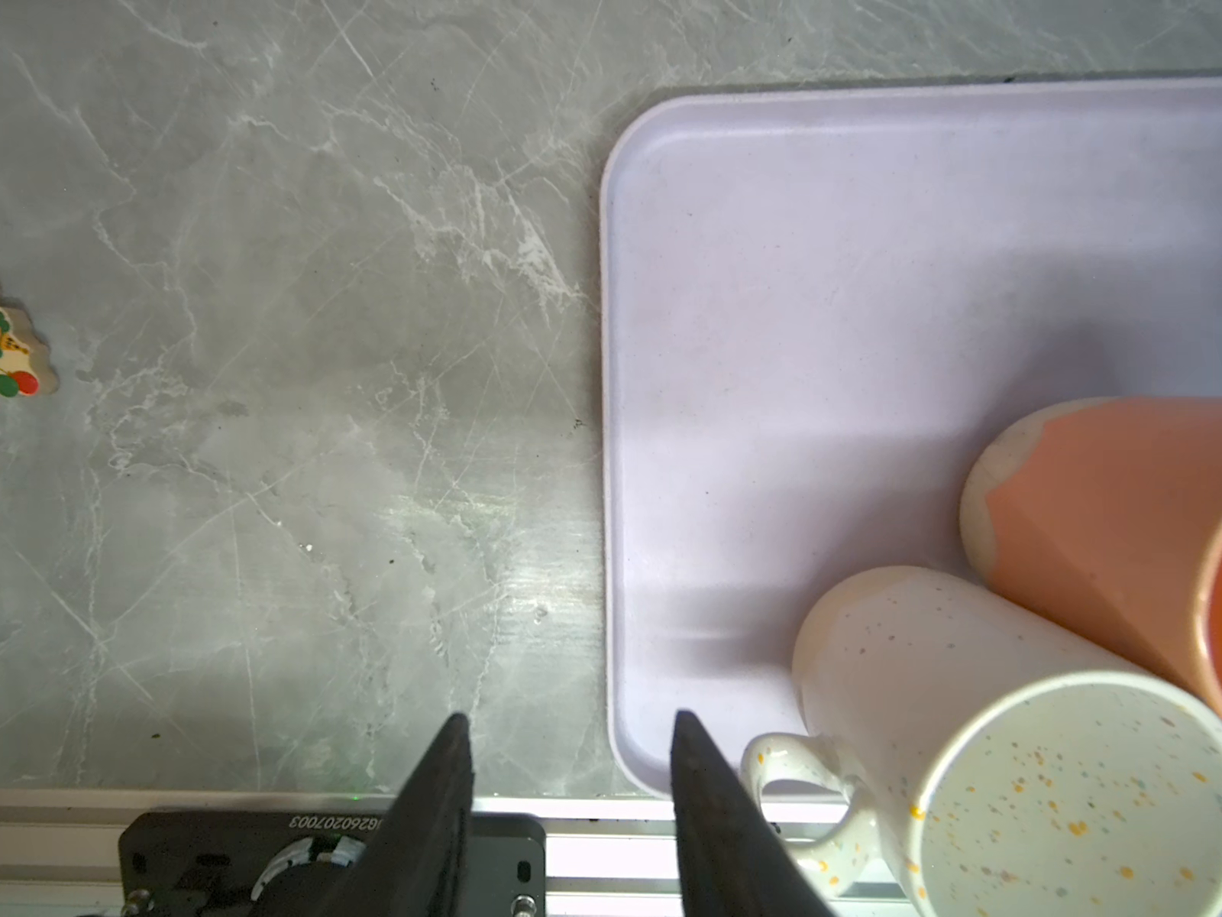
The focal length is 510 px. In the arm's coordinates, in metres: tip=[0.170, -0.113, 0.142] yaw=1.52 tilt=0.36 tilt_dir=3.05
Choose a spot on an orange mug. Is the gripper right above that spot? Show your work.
Orange mug: at (1142, 510)
Spot straight below the gripper: (569, 539)
Offset right in the picture ≈ 0.160 m
Offset up in the picture ≈ 0.029 m
Picture right, in the arm's axes = (cos(yaw), sin(yaw)) = (cos(1.52), sin(1.52)) = (0.051, 0.999)
Picture up, in the arm's axes = (-sin(yaw), cos(yaw)) = (-0.999, 0.051)
Move = offset right × picture right + offset up × picture up = 0.160 × (0.051, 0.999) + 0.029 × (-0.999, 0.051) = (-0.021, 0.161) m
New position = tip + move = (0.170, -0.113) + (-0.021, 0.161) = (0.149, 0.048) m
Length of the move = √((-0.021)² + 0.161²) = 0.162 m
Lined up (within 0.02 m)? 0.162 ≥ 0.02, so no
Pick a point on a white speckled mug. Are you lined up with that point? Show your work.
White speckled mug: at (1045, 785)
Spot straight below the gripper: (569, 539)
Offset right in the picture ≈ 0.167 m
Offset up in the picture ≈ -0.069 m
Picture right, in the arm's axes = (cos(yaw), sin(yaw)) = (cos(1.52), sin(1.52)) = (0.051, 0.999)
Picture up, in the arm's axes = (-sin(yaw), cos(yaw)) = (-0.999, 0.051)
Move = offset right × picture right + offset up × picture up = 0.167 × (0.051, 0.999) + (-0.069) × (-0.999, 0.051) = (0.077, 0.163) m
New position = tip + move = (0.170, -0.113) + (0.077, 0.163) = (0.247, 0.050) m
Length of the move = √(0.077² + 0.163²) = 0.180 m
Lined up (within 0.02 m)? 0.180 ≥ 0.02, so no
